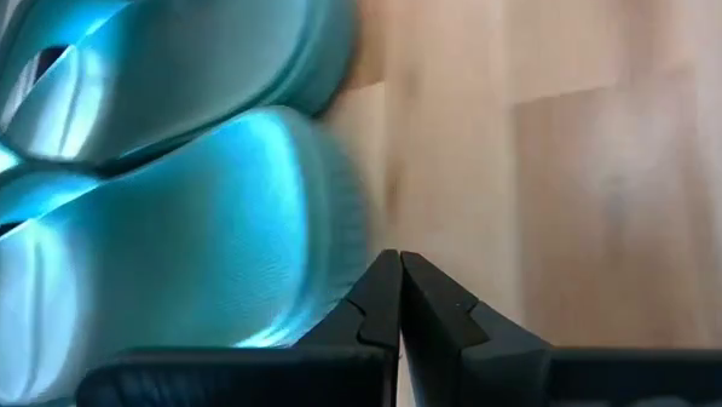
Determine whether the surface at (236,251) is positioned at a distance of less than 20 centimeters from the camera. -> Yep
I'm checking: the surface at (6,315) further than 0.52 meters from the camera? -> Nope
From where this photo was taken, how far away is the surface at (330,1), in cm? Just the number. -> 14.0
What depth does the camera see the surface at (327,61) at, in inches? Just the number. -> 5.7
